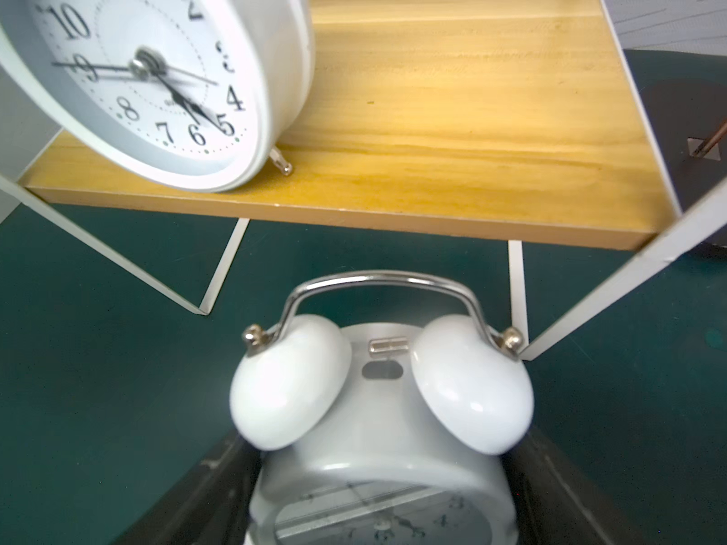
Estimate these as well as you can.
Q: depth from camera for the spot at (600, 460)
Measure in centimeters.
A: 21.2
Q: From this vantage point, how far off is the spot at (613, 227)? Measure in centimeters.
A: 10.9
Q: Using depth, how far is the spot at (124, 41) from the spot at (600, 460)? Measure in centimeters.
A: 32.5
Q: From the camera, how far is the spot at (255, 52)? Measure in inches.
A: 3.3
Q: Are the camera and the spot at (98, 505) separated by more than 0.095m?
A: yes
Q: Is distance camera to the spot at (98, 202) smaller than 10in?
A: yes
